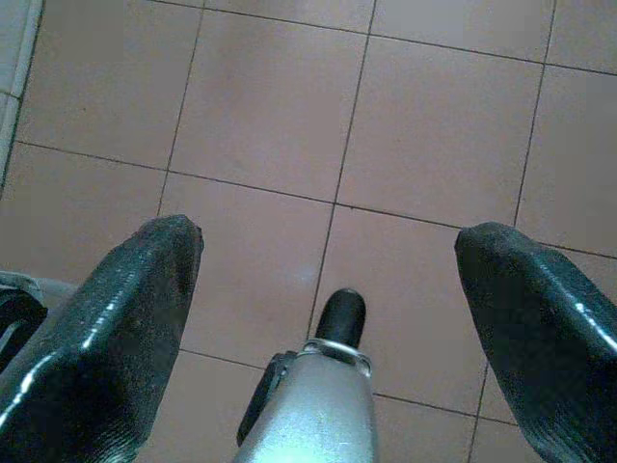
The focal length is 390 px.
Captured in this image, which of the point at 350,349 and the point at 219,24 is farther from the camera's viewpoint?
the point at 219,24

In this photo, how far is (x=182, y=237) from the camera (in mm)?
86

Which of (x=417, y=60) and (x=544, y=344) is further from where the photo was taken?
(x=417, y=60)

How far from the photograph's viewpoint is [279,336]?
0.664 metres

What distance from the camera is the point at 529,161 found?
65.7 cm

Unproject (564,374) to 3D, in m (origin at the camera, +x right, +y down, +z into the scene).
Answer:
(0.041, 0.024, 0.063)

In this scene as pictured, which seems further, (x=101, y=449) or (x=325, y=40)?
(x=325, y=40)

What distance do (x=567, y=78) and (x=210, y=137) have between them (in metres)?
0.621

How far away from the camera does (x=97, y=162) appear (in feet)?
2.298

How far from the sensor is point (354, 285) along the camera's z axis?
0.660 metres

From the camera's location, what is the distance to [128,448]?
2.64 inches

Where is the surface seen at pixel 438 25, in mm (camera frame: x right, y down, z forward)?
(226, -351, 678)

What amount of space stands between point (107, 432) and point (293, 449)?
13.0cm

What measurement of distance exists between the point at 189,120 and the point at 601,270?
29.25 inches

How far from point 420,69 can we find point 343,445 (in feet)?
2.120

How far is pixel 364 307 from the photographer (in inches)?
25.75

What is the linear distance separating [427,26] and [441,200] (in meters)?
0.306

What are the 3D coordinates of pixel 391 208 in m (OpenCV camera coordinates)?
(0.141, -0.031, 0.663)

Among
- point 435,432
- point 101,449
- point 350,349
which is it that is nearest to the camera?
point 101,449

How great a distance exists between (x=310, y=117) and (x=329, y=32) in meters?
0.157

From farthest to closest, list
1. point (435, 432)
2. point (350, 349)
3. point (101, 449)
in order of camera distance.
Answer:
point (435, 432)
point (350, 349)
point (101, 449)

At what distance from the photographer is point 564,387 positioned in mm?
63

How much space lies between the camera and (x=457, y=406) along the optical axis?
64.0 cm
